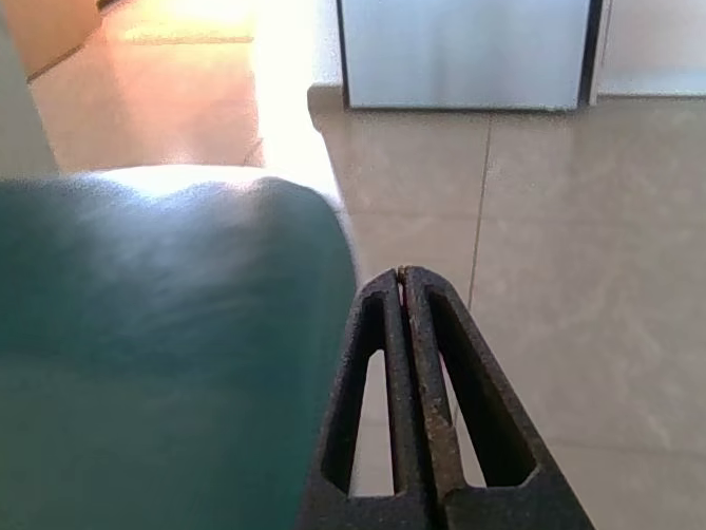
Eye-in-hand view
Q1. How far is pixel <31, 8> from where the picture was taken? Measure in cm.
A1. That's 233.0 cm.

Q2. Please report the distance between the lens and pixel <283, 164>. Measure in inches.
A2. Roughly 65.9 in from the viewpoint.

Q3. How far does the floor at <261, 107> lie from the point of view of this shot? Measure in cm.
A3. That's 197.1 cm.

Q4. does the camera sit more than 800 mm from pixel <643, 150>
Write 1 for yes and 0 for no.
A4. 1

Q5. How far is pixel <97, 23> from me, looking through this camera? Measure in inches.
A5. It's roughly 106.4 in from the lens.

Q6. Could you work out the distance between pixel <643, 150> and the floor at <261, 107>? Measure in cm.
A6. About 102.8 cm, straight-line.

